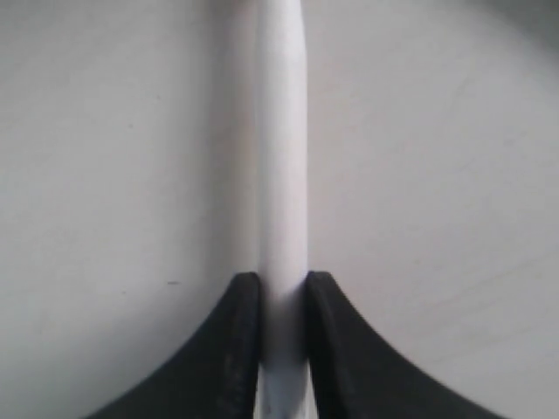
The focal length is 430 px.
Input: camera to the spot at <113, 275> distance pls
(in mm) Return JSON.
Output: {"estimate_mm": 147}
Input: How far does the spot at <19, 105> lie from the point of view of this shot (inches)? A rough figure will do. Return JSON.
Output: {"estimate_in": 6}
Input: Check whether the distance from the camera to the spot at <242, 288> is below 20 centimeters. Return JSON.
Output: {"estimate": true}
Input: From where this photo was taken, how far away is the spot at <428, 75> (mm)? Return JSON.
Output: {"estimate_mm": 126}
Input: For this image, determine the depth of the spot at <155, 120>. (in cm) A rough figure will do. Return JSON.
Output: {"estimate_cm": 14}
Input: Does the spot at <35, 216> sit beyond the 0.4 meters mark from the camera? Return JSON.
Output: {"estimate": false}
